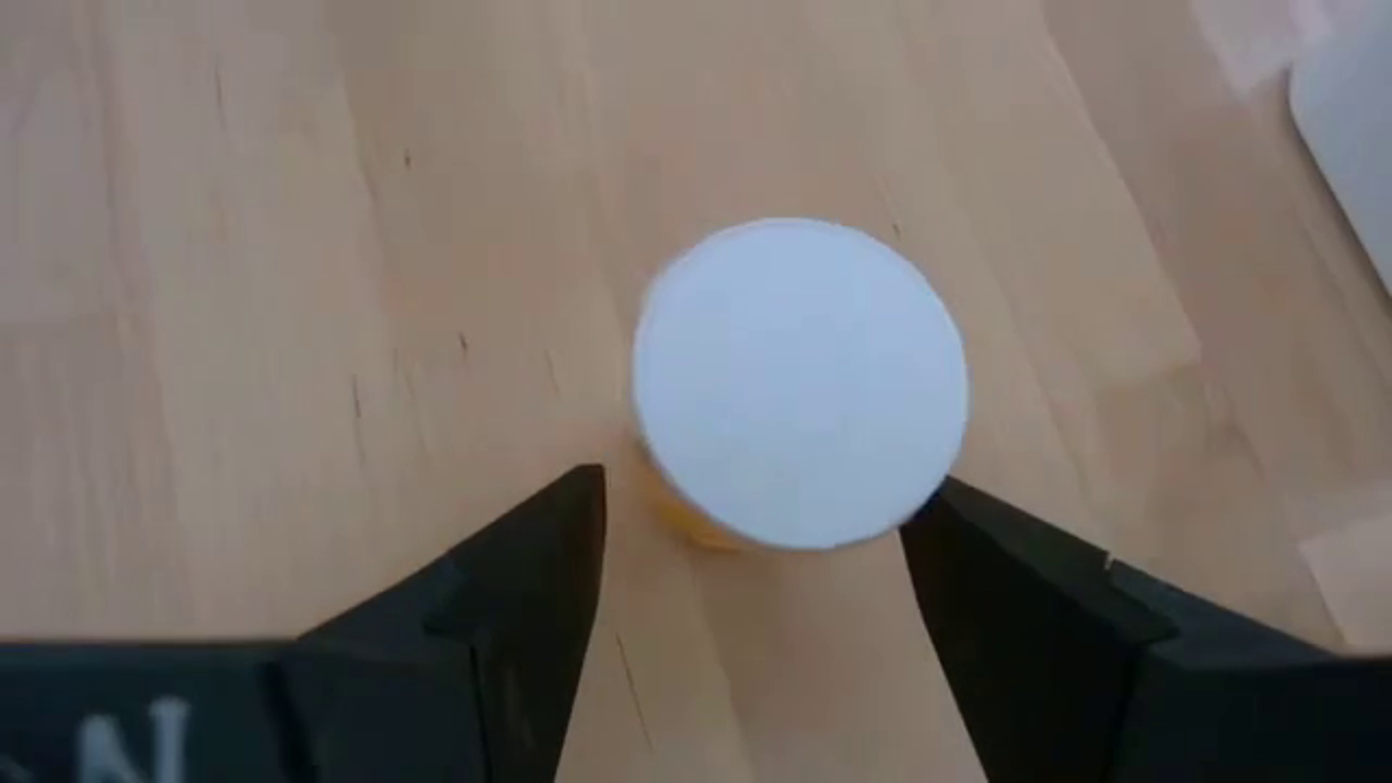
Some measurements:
The real width of the white cap is roughly 4.3 centimeters.
